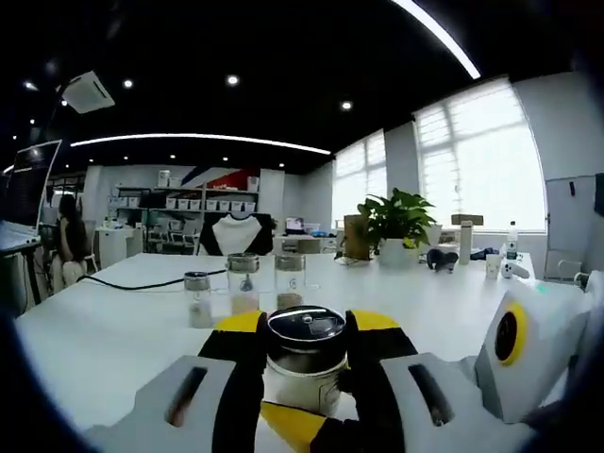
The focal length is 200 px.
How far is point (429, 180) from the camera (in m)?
2.218
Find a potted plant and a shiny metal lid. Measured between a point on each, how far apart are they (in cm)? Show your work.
Potted plant: at (399, 219), depth ≈ 82.3 cm
Shiny metal lid: at (242, 263), depth ≈ 29.3 cm
Offset in the image plane ≈ 51.9 cm
Depth offset = 82.3 − 29.3 = 53.0 cm
Total distance = √(offset in the image plane² + depth offset²) = √(51.9² + 53.0²) = 74.2 cm
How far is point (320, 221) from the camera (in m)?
4.962
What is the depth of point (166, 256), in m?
0.817
